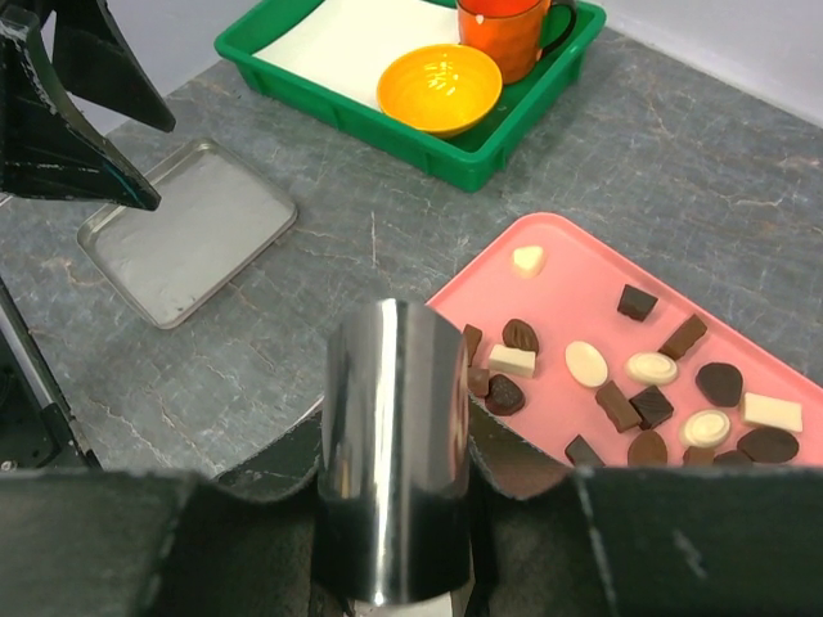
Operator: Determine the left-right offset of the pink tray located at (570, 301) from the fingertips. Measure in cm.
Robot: right 14
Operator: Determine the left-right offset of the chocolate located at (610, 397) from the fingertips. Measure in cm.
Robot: right 15
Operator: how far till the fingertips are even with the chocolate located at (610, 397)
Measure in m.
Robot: 0.11
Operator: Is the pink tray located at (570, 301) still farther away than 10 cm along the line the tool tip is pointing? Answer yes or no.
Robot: yes
